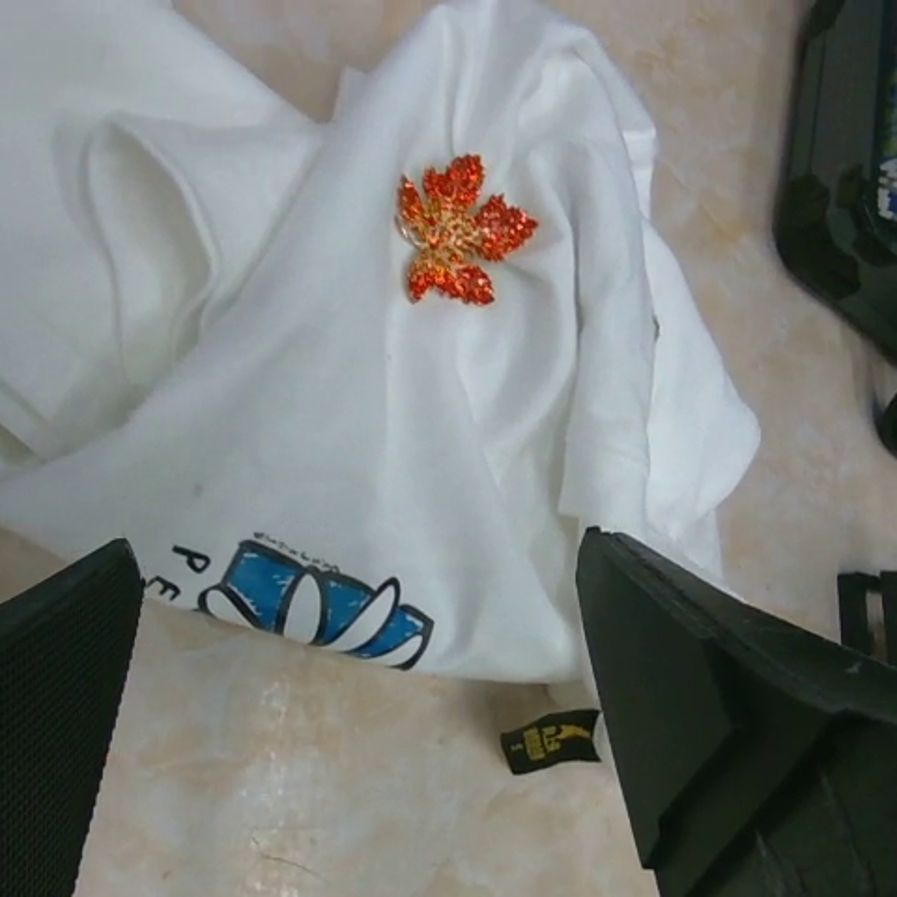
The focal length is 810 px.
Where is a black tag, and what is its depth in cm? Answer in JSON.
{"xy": [550, 742], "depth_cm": 26.9}
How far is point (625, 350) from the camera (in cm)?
25.6
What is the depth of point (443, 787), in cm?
26.8
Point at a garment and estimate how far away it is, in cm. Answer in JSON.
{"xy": [15, 172], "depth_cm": 19.9}
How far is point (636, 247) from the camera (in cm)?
25.9
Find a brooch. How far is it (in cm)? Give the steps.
Location: (462, 234)
Edges: (456, 159), (480, 304)
Size in the image = sqrt((480 - 456)^2 + (304 - 159)^2) = 147 px
Physical size ≈ 4.5 cm
Depth = focal length * physical size / size in the image = 810 * 4.5 / 147 = 24.8 cm
